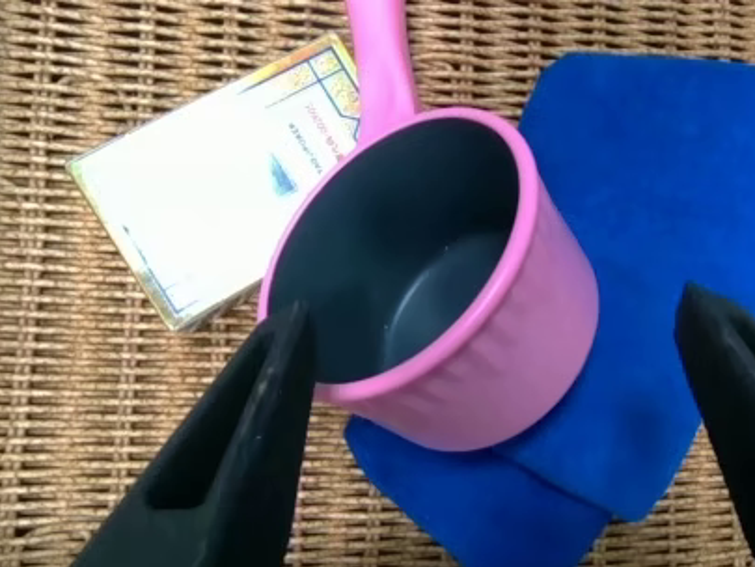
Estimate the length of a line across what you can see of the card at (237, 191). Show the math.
Real size ≈ 8.5 cm
Opposite edges: (119, 249), (357, 133)
Size in the image = sqrt((357 - 119)^2 + (249 - 133)^2) = 265 px
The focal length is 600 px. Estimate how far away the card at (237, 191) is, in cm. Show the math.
Depth = focal length * real size / size in the image = 600 * 8.5 / 265 = 19.2 cm
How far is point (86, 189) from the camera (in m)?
0.190
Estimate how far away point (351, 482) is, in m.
0.215
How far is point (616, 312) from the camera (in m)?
0.186
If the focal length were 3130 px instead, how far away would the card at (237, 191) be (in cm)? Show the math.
Depth = focal length * real size / size in the image = 3130 * 8.5 / 265 = 100.4 cm
